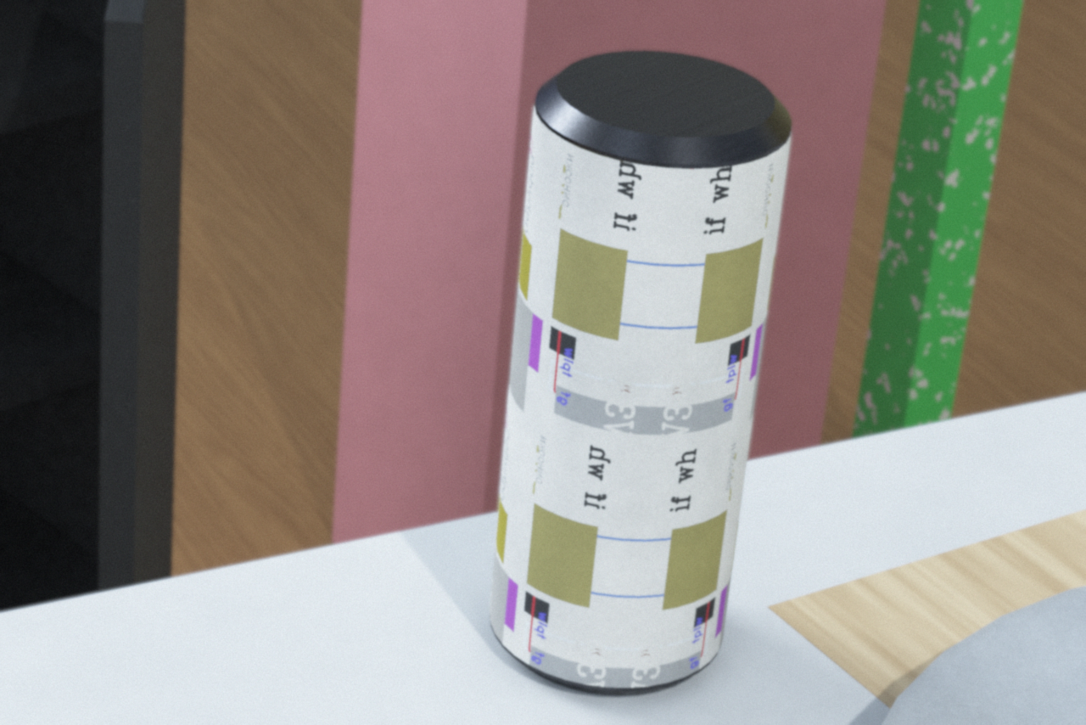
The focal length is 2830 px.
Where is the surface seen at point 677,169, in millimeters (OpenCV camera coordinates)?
(27, -38, 558)

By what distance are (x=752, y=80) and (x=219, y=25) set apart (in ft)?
8.234

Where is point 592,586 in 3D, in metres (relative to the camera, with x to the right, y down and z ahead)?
(0.011, 0.048, 0.605)

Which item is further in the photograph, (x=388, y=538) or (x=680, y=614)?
(x=388, y=538)

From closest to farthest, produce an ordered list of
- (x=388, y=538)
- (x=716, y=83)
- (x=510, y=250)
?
(x=716, y=83) → (x=388, y=538) → (x=510, y=250)

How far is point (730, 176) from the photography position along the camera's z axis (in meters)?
0.562

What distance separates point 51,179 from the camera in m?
1.457

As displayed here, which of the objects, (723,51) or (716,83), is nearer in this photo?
(716,83)

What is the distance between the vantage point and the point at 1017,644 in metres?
0.621

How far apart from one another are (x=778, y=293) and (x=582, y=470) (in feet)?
4.431

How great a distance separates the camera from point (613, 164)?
560 mm

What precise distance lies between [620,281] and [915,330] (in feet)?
4.893

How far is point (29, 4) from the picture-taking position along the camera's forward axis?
4.680ft

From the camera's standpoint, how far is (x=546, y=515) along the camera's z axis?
1.978 feet

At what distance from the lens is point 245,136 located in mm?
2798

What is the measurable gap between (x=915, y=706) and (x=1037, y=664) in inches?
1.51

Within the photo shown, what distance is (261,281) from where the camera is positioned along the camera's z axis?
252.4 cm

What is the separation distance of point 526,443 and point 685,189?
73mm

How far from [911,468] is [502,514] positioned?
0.146 metres

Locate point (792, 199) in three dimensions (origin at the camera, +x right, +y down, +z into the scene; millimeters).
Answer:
(167, -110, 1900)

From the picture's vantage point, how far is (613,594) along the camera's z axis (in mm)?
605

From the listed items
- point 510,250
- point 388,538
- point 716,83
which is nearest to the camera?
point 716,83
